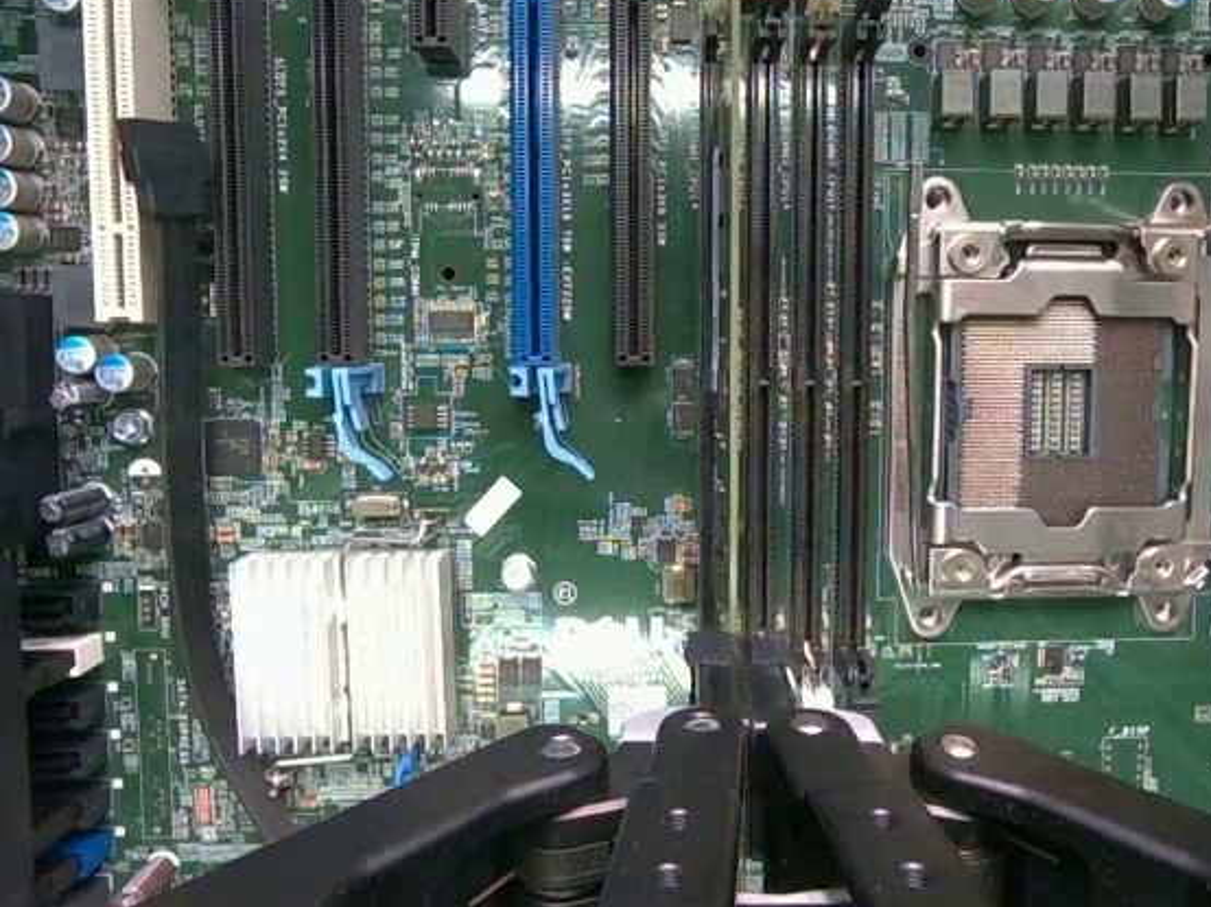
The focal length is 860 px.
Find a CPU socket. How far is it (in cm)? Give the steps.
Pixel: (1056, 344)
Edges: (1052, 594), (1056, 223)
Size in pixels = sqrt((1056 - 1052)**2 + (594 - 223)**2) = 371 px
Real size ~ 8.3 cm
Distance from the camera = focal length * real size / size in pixels = 860 * 8.3 / 371 = 19.2 cm
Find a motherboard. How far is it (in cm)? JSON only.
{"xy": [547, 272], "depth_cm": 18.1}
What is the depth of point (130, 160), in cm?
16.0
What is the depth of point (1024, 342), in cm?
19.2
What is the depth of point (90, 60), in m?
0.166
